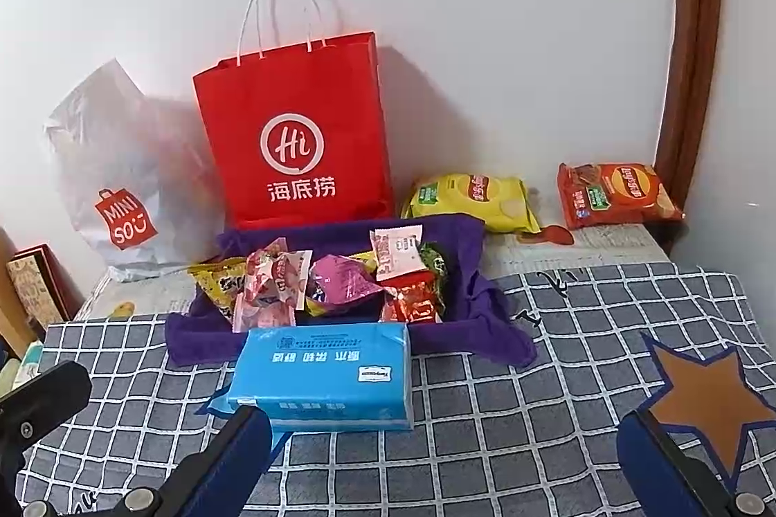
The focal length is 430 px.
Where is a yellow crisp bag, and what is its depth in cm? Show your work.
Position in the image: (499, 202)
Edge pixels: (412, 197), (528, 207)
Span in the image = sqrt((528 - 412)^2 + (207 - 197)^2) = 116 px
Real span ≈ 16.4 cm
Distance from the camera = focal length * real span / span in the image = 430 * 16.4 / 116 = 60.8 cm
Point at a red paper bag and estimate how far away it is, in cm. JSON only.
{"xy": [291, 118], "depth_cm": 46.4}
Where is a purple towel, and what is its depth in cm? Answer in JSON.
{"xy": [476, 324], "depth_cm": 40.5}
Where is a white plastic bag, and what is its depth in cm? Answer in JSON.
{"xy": [138, 180], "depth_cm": 43.6}
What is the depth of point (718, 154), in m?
0.53
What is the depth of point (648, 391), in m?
0.37
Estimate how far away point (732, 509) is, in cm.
6.2
